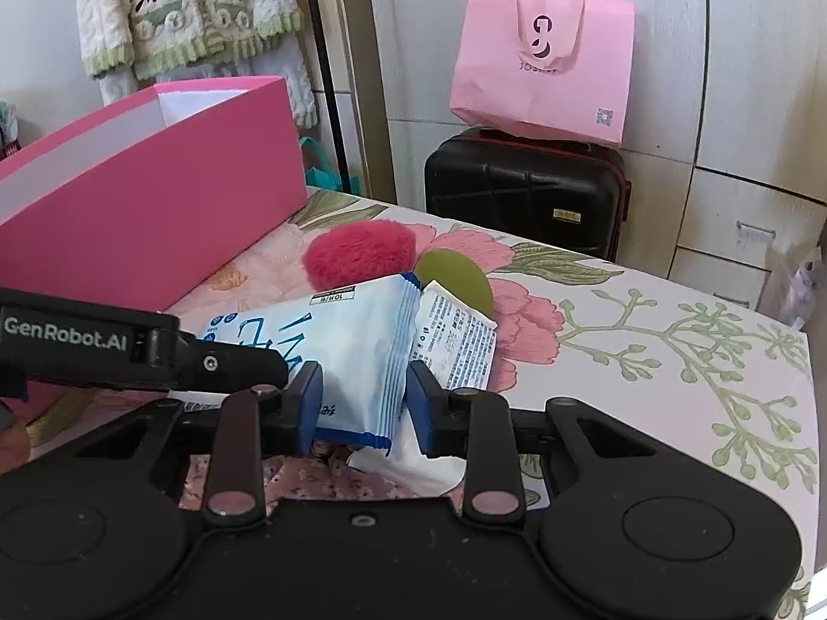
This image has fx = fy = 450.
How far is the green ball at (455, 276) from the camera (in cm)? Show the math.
Actual span ~ 4.0 cm
Edge pixels: (418, 259), (492, 293)
Span in the image = sqrt((492 - 418)**2 + (293 - 259)**2) = 81 px
Distance = focal length * actual span / span in the image = 450 * 4.0 / 81 = 22.2 cm
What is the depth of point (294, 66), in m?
1.149
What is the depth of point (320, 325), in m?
0.155
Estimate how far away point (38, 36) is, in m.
1.035
